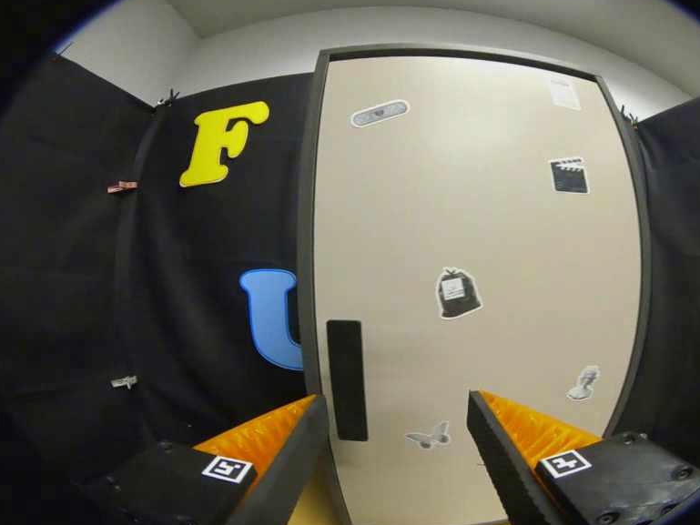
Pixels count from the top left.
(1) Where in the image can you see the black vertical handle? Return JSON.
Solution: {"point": [347, 380]}
